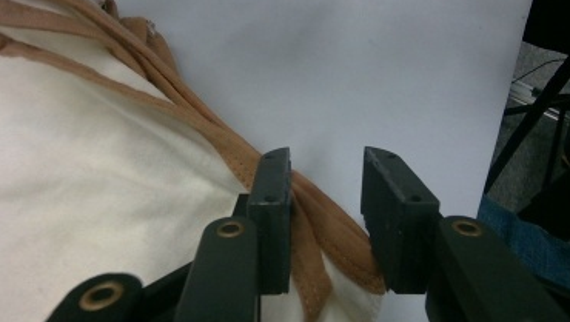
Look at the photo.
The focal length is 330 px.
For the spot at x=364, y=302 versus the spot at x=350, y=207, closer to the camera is the spot at x=364, y=302.
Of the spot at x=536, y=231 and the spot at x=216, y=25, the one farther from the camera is the spot at x=536, y=231.
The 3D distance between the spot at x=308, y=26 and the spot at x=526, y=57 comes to 128.4 cm.
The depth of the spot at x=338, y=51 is 16.5 cm.
